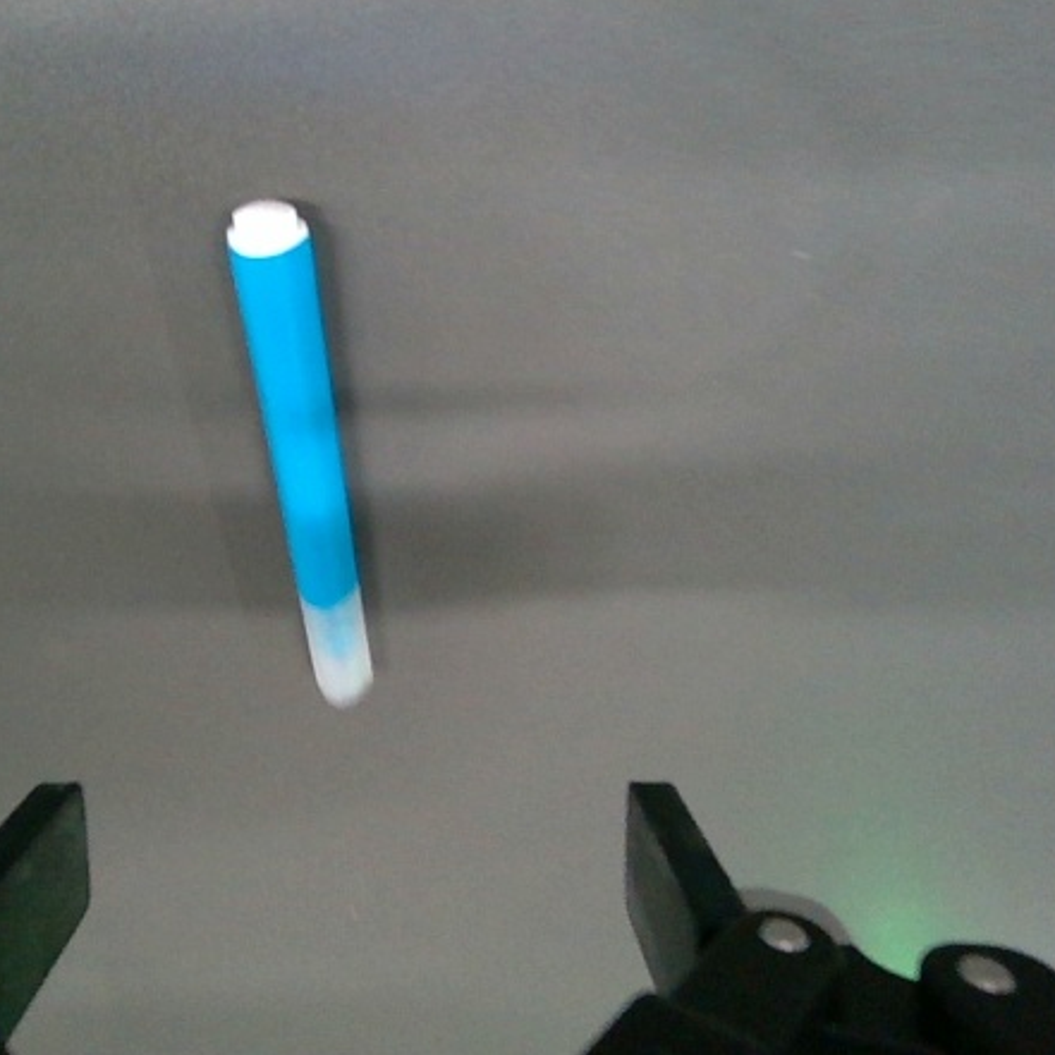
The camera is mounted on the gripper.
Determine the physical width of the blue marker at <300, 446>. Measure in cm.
1.6 cm
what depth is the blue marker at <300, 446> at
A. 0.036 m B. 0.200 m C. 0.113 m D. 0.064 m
B
